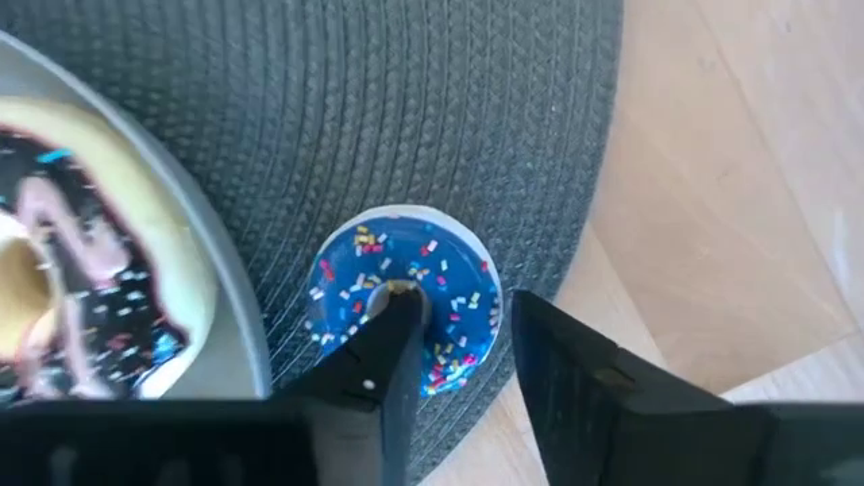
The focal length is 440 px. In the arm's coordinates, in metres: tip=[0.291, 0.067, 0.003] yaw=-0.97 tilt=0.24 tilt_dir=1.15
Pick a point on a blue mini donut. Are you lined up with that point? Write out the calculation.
Blue mini donut: pixel (400, 243)
Where the gripper would land: (474, 318)
Gap right in the image ~ -0.016 m
Gap up in the image ~ 0.021 m
Image right, in the arm's axes = (cos(yaw), sin(yaw)) = (cos(-0.97), sin(-0.97)) = (0.565, -0.825)
Image up, in the arm's axes = (-sin(yaw), cos(yaw)) = (0.825, 0.565)
Move = gap right * image right + gap up * image up = -0.016 * (0.565, -0.825) + 0.021 * (0.825, 0.565) = (0.008, 0.025) m
New position = tip + move = (0.291, 0.067) + (0.008, 0.025) = (0.299, 0.092) m
Length of the move = sqrt(0.008**2 + 0.025**2) = 0.026 m
Lined up (within 0.02 m)? 0.026 >= 0.02, so no
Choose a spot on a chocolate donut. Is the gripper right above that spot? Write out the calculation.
Chocolate donut: pixel (110, 296)
Where the gripper would land: (474, 318)
Gap right in the image ~ -0.077 m
Gap up in the image ~ 0.010 m
Image right, in the arm's axes = (cos(yaw), sin(yaw)) = (cos(-0.97), sin(-0.97)) = (0.565, -0.825)
Image up, in the arm's axes = (-sin(yaw), cos(yaw)) = (0.825, 0.565)
Move = gap right * image right + gap up * image up = -0.077 * (0.565, -0.825) + 0.010 * (0.825, 0.565) = (-0.035, 0.069) m
New position = tip + move = (0.291, 0.067) + (-0.035, 0.069) = (0.256, 0.136) m
Length of the move = sqrt((-0.035)**2 + 0.069**2) = 0.077 m
Lined up (within 0.02 m)? 0.077 >= 0.02, so no
